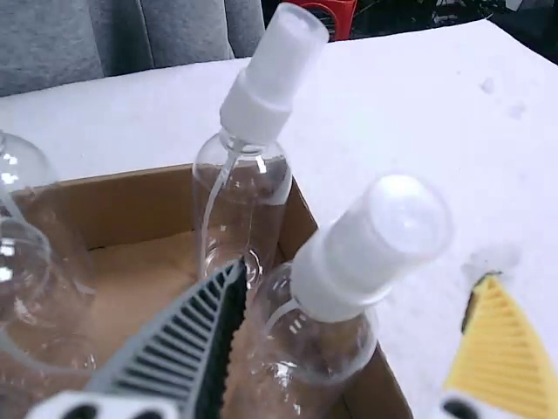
Prompt: Between the surface at (98, 333) and the surface at (71, 71), which is nearer the lens?
Response: The surface at (98, 333).

Prompt: Which would the camera see as farther away: the surface at (354, 143) or the surface at (157, 327)?
Response: The surface at (354, 143).

Prompt: Depth of the surface at (432, 280) from the viewer?
Response: 26.4 centimeters.

Prompt: I want the one farther from the camera, the surface at (174, 313) or the surface at (92, 239).
Response: The surface at (92, 239).

Prompt: Judging from the image, how far is the surface at (354, 143) from the surface at (432, 280)?
Response: 15.0 centimeters.

Prompt: Work out how far the surface at (174, 313) is from the surface at (92, 239).
Response: 16.0 centimeters.

